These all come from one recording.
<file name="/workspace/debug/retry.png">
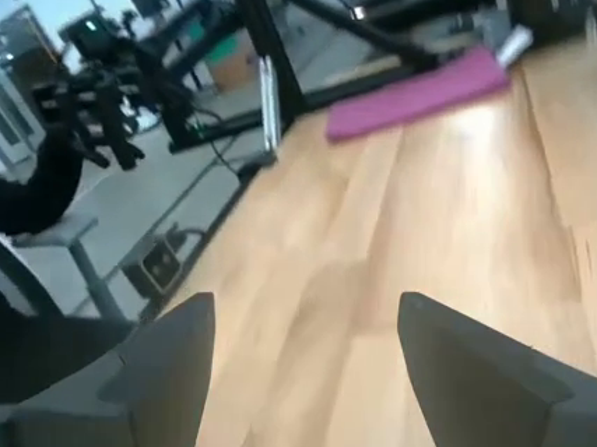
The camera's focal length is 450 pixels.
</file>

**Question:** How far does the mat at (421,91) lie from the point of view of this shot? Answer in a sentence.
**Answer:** In this image, the depth of the mat at (421,91) is roughly 24 in.

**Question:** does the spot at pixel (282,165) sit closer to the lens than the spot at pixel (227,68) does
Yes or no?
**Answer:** yes

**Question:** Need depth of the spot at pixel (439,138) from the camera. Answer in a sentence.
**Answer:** The spot at pixel (439,138) appears at a camera distance of 20 in.

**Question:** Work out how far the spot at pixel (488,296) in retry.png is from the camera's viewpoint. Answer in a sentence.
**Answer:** The distance from the camera to the spot at pixel (488,296) in retry.png is 12 in.

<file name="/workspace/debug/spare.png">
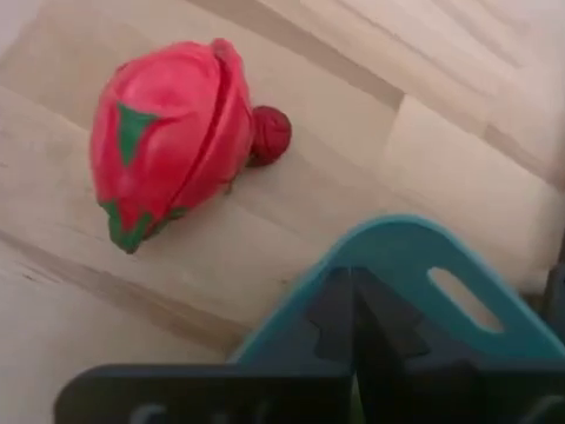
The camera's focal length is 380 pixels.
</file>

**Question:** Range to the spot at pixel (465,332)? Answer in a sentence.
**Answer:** Measured from the camera, the spot at pixel (465,332) is 5 in away.

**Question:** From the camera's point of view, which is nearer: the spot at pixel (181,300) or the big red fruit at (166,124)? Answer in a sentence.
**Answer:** Between the spot at pixel (181,300) and the big red fruit at (166,124), the one that comes first in depth is the big red fruit at (166,124).

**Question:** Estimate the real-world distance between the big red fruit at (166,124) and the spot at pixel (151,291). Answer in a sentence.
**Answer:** The distance from the big red fruit at (166,124) to the spot at pixel (151,291) is 3 in.

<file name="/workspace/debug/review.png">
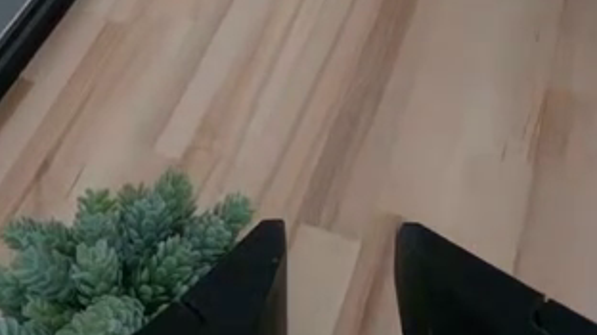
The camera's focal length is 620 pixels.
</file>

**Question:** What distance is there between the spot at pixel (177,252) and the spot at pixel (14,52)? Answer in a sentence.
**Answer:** Measured in 3D, the distance from the spot at pixel (177,252) to the spot at pixel (14,52) is 12 in.

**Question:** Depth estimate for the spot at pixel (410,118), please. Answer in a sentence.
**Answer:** The distance between the lens and the spot at pixel (410,118) is 18 in.

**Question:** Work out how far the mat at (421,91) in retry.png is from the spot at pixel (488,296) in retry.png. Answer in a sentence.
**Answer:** A straight line from the mat at (421,91) in retry.png to the spot at pixel (488,296) in retry.png would be 16 in long.

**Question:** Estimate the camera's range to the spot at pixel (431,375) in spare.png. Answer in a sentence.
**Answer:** The range from the camera to the spot at pixel (431,375) in spare.png is 2 in.

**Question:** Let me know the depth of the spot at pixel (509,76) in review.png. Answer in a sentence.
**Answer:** From the look of it, the spot at pixel (509,76) in review.png is 18 in from the camera.

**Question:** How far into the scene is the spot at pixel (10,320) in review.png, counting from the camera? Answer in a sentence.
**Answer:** The distance between the lens and the spot at pixel (10,320) in review.png is 10 in.

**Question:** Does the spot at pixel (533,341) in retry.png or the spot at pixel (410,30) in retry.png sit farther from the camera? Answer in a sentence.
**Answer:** Out of the spot at pixel (533,341) in retry.png and the spot at pixel (410,30) in retry.png, the one further from the camera is the spot at pixel (410,30) in retry.png.

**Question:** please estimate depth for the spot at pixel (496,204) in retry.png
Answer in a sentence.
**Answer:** The camera is separated from the spot at pixel (496,204) in retry.png by 15 in.

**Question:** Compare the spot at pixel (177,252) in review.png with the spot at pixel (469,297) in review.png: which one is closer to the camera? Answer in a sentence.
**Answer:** Of the spot at pixel (177,252) in review.png and the spot at pixel (469,297) in review.png, nearest the camera position is the spot at pixel (469,297) in review.png.

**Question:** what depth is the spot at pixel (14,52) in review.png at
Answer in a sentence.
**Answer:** The spot at pixel (14,52) in review.png is at a depth of 19 in.

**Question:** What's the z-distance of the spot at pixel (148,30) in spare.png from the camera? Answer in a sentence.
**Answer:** The depth of the spot at pixel (148,30) in spare.png is 7 in.

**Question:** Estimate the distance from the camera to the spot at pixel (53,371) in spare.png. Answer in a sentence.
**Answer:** From the look of it, the spot at pixel (53,371) in spare.png is 5 in from the camera.

